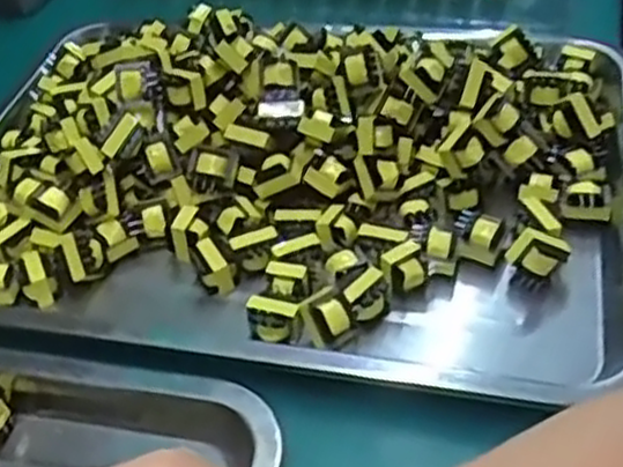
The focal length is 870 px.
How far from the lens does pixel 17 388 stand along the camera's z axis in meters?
0.395

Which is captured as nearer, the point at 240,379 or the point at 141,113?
the point at 240,379

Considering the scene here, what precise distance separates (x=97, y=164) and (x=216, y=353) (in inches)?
4.96

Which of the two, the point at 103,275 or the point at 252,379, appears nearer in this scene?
the point at 252,379

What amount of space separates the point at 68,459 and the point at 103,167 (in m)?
0.152

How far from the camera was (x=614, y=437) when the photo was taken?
0.289 metres

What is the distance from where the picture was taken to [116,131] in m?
0.449

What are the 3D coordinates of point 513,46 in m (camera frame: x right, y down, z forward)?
(0.123, -0.114, 0.538)

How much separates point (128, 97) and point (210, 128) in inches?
1.89

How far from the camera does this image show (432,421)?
372mm

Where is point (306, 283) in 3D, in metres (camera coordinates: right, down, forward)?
(-0.002, 0.024, 0.421)

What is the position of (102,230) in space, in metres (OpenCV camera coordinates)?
(-0.113, -0.002, 0.463)

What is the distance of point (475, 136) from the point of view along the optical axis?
46.3cm

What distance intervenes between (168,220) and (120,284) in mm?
46

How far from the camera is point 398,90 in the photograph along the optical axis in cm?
48.2

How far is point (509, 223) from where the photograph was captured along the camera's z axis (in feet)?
1.498

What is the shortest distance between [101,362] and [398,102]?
206mm

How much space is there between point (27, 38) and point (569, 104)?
450 millimetres

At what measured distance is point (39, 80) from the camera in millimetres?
539

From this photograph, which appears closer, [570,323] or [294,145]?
[570,323]

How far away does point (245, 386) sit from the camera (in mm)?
377
